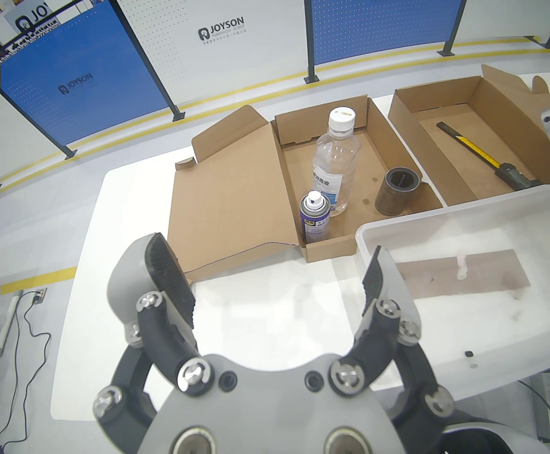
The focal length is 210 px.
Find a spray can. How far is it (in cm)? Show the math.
Pixel: (316, 216)
Edge pixels: (300, 217), (329, 217)
Size in pixels = 329 − 300 = 29 px
Actual size ≈ 4.1 cm
Distance from the camera = focal length × actual size ÷ size in pixels = 210 × 4.1 ÷ 29 = 29.7 cm
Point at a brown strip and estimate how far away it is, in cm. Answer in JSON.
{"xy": [451, 274], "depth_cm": 30.5}
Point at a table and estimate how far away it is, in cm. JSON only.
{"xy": [129, 193], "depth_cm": 53.0}
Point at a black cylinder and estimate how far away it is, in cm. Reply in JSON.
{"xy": [397, 191], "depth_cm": 31.1}
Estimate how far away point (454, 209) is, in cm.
25.4
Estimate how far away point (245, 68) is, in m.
2.00
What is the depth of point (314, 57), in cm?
199.4
